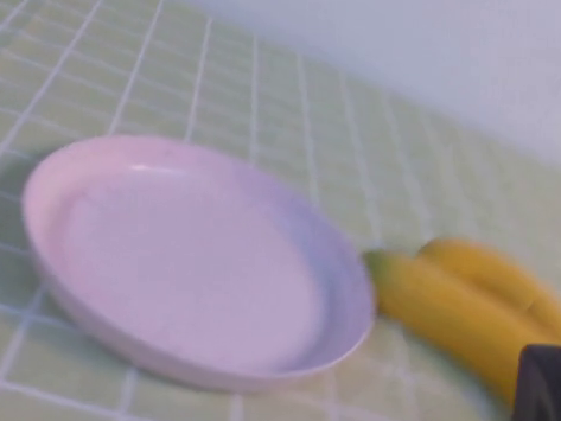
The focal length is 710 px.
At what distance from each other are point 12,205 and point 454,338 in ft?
0.849

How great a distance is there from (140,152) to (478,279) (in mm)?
234

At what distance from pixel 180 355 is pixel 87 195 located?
14.0 centimetres

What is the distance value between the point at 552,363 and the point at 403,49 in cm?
71.5

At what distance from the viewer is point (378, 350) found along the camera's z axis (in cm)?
41.0

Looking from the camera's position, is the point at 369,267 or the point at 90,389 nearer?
the point at 90,389

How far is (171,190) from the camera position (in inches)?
17.73

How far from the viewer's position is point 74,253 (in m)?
0.365

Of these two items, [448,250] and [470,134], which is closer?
[448,250]

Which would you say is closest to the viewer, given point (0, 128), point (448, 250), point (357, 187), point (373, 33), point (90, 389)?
point (90, 389)

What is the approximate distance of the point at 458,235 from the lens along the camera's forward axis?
23.05 inches

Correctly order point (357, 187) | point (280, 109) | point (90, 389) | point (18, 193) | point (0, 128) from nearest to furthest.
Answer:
point (90, 389) → point (18, 193) → point (0, 128) → point (357, 187) → point (280, 109)

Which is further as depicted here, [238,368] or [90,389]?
[238,368]

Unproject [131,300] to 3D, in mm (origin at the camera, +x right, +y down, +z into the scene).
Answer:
(-73, 44, 352)

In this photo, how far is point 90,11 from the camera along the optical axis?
65.7 centimetres

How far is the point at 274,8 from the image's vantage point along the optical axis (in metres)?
0.767

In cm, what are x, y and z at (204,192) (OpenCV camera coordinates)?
(-4.9, -1.1, 46.1)

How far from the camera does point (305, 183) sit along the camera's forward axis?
21.56 inches

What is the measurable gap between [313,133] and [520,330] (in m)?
0.283

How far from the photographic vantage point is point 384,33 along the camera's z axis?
0.775m

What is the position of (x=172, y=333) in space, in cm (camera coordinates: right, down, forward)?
(-5.2, 5.9, 34.4)

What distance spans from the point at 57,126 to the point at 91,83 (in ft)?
0.264

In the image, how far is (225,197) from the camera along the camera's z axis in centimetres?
46.8
